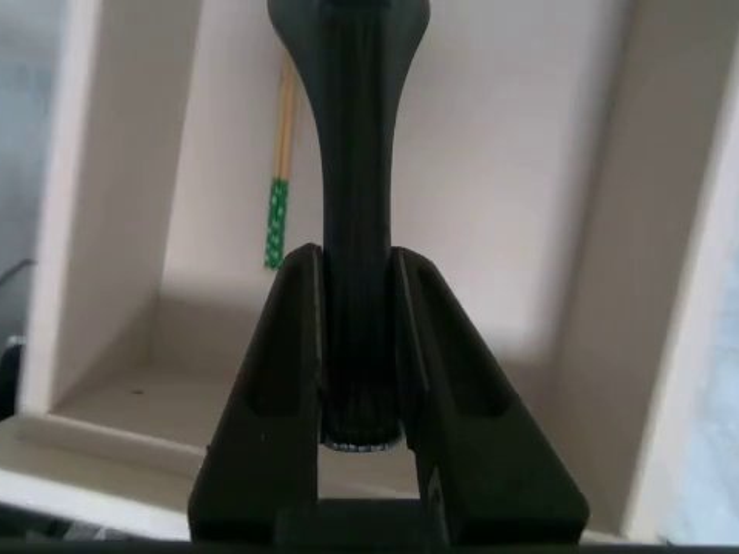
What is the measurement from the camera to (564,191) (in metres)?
0.419

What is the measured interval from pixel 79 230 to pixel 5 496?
0.150 meters

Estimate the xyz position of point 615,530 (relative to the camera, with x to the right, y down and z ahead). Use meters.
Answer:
(0.128, 0.133, 0.275)

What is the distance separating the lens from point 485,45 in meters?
0.407

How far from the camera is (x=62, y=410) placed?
0.291 metres

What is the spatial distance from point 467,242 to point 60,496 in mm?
331

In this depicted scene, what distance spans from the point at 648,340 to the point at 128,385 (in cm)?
34.4

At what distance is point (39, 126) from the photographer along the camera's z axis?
2.714 feet

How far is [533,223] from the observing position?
1.383 feet

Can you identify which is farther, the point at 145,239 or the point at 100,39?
the point at 145,239

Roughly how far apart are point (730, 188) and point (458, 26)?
0.783ft

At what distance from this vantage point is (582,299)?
15.43 inches

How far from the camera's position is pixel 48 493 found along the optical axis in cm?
24.5

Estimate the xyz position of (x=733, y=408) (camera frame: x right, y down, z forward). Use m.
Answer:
(0.544, 0.198, 0.805)

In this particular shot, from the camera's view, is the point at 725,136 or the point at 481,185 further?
the point at 481,185

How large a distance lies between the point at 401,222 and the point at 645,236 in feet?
0.575

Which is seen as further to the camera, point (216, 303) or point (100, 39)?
point (216, 303)

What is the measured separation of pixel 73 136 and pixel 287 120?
176mm

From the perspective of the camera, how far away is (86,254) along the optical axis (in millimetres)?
298

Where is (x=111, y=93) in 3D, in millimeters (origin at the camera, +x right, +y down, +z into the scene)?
(-158, -113, 291)

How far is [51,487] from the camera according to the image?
0.246 metres
